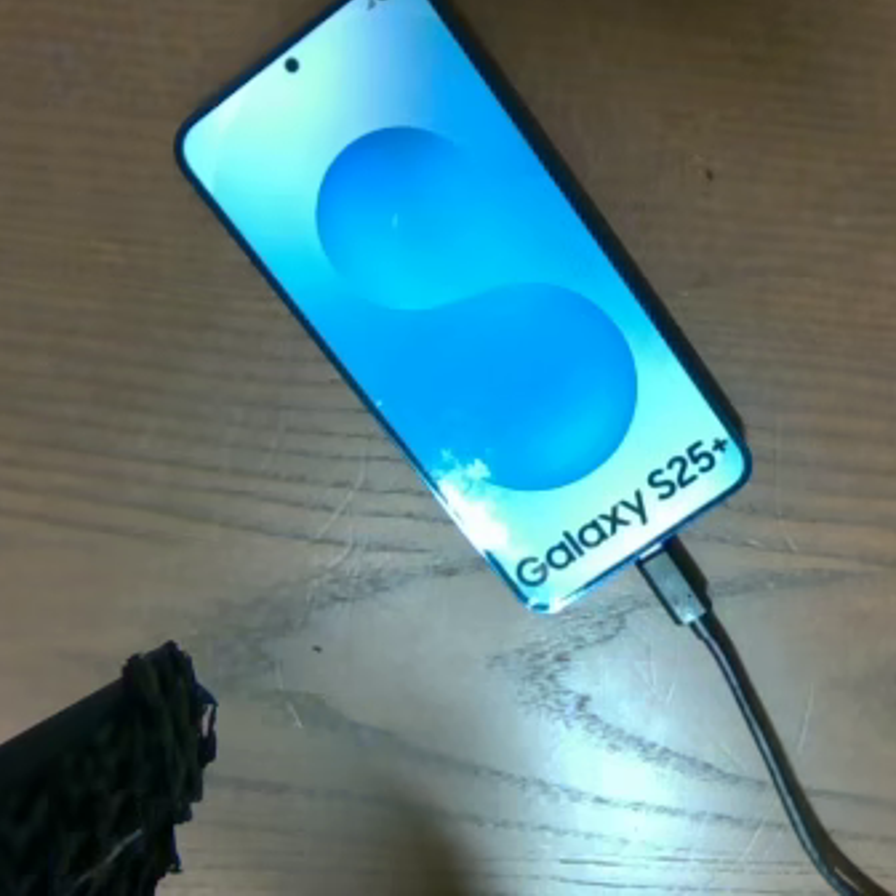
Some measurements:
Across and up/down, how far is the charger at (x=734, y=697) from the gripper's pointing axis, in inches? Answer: right 2.0 inches / down 4.5 inches
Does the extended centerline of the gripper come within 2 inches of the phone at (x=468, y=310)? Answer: yes
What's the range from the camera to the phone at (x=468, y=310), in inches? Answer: approximately 8.7 inches
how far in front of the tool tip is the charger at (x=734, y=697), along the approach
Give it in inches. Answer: approximately 4.8 inches
